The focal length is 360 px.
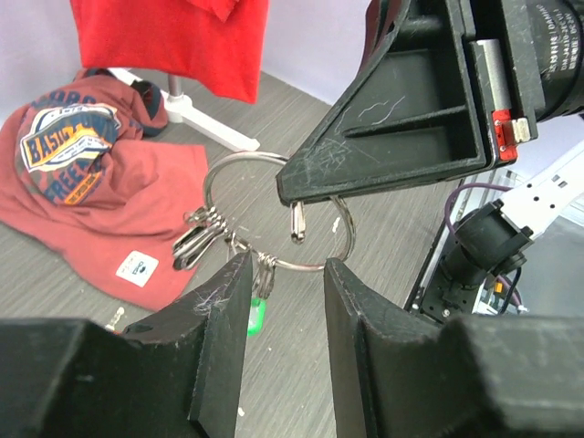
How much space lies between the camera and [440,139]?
0.148 metres

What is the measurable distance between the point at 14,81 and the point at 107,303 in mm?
435

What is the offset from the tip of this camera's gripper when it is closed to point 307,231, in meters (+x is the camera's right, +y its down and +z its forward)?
(0.026, 0.000, 0.423)

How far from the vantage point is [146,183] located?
532 millimetres

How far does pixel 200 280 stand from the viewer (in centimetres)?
49.7

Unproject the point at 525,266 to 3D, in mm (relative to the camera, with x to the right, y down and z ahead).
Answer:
(391, 78, 595)

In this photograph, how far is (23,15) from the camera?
563 millimetres

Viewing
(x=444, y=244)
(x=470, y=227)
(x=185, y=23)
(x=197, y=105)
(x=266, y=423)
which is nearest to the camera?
(x=266, y=423)

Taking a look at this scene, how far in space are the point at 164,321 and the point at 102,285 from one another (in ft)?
1.480

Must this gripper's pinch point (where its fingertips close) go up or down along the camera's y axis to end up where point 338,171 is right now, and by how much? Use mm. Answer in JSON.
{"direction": "up", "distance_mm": 37}

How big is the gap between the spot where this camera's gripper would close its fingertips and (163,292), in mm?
370

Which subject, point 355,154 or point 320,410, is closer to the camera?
point 355,154

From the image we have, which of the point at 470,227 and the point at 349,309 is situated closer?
the point at 349,309

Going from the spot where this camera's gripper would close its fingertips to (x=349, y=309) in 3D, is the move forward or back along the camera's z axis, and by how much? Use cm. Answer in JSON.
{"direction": "back", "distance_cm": 6.2}

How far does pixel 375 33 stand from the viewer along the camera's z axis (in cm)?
17.7

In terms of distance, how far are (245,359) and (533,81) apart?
1.352 ft

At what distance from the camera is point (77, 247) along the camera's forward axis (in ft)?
1.589

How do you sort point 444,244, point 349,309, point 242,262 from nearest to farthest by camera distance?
point 349,309, point 242,262, point 444,244

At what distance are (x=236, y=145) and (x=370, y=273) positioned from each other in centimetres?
32.1

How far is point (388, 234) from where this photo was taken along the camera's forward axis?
593 mm

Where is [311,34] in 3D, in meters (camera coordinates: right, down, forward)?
(0.042, -0.401, 0.764)

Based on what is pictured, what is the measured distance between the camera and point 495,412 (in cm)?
3.1

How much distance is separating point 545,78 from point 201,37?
0.490m

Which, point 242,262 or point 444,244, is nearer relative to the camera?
point 242,262

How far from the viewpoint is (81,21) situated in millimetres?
531

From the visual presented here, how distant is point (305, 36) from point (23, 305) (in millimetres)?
708

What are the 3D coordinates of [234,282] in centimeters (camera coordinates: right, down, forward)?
(-1.7, 1.9, 10.7)
